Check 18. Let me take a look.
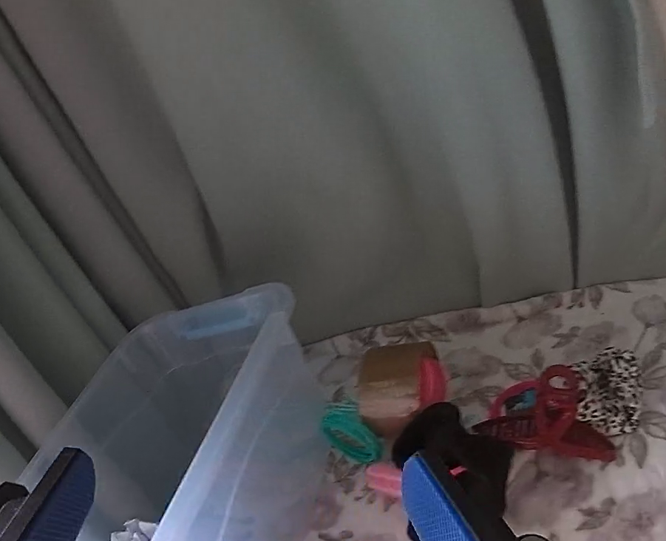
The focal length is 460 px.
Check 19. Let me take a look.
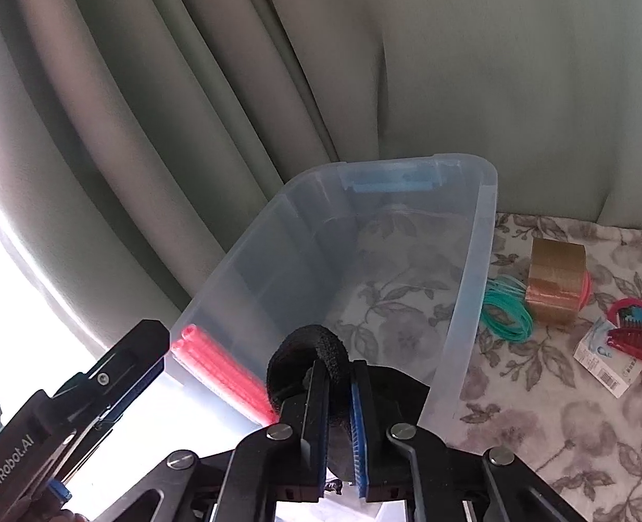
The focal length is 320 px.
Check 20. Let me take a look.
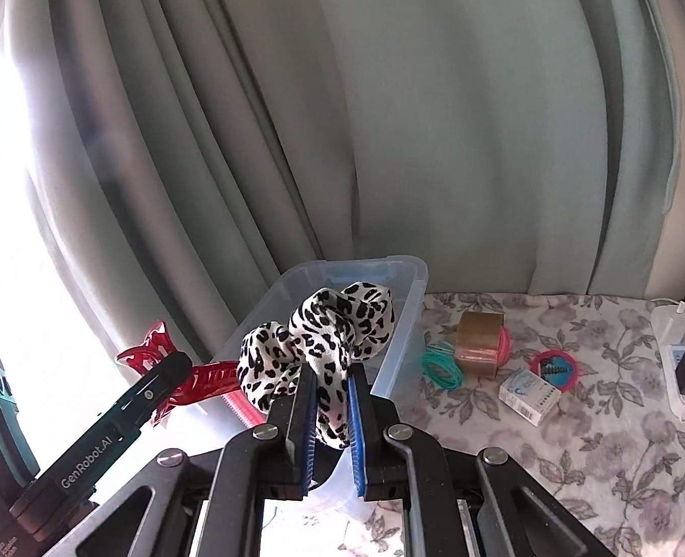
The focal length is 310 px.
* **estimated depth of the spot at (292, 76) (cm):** 36.5
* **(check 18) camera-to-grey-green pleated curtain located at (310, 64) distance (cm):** 36.4
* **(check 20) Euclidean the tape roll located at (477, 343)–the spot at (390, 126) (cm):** 28.6
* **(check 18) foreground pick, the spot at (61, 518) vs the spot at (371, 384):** spot at (61, 518)
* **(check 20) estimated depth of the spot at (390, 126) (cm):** 35.7
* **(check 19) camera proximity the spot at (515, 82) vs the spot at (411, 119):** spot at (515, 82)
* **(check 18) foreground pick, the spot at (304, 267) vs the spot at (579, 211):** spot at (579, 211)
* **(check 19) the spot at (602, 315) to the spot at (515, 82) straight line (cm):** 25.6
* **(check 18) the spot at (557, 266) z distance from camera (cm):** 43.0
